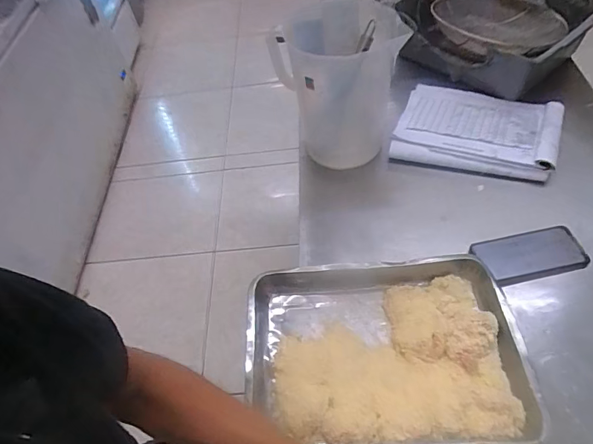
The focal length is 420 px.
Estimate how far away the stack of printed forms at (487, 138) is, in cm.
88.2
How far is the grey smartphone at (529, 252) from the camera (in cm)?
69.4
